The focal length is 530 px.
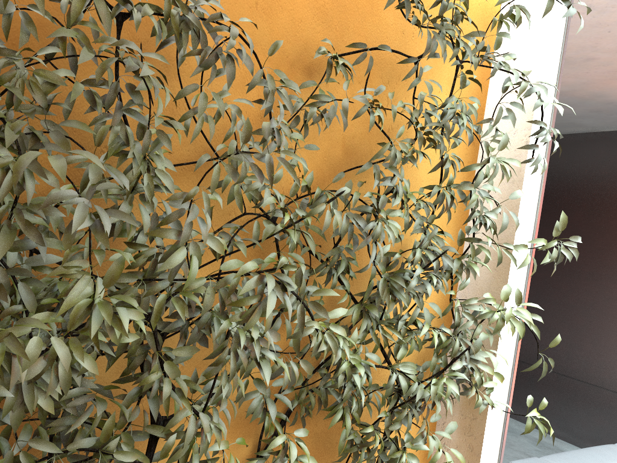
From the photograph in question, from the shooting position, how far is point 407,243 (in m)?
2.19

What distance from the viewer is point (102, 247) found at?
1328 millimetres

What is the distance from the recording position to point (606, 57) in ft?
11.3

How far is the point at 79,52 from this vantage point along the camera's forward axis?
1.46m

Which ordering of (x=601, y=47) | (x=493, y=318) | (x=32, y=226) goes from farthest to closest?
(x=601, y=47), (x=493, y=318), (x=32, y=226)

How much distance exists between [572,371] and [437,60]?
13.4 ft

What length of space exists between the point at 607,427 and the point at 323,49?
15.4ft

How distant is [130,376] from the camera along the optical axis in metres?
1.38

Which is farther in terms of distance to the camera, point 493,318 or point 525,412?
point 525,412

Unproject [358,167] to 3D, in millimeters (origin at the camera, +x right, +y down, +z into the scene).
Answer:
(170, -220, 1831)

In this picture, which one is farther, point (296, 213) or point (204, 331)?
point (296, 213)

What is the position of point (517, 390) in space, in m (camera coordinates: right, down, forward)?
(2.18, 1.66, 5.58)

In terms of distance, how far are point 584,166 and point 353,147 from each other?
4178 millimetres

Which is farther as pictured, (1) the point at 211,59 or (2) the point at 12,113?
(1) the point at 211,59

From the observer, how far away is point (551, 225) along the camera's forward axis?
5.50 meters

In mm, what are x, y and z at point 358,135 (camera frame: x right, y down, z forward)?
(189, -361, 2008)

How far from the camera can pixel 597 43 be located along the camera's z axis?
3.25 metres

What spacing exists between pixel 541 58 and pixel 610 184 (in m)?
3.46

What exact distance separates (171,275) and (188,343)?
0.67 feet

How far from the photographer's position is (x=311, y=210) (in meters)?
1.43

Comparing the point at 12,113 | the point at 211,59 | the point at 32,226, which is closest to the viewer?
the point at 32,226

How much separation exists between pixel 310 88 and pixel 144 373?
1.09m

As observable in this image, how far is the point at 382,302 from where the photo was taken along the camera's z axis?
1868 millimetres
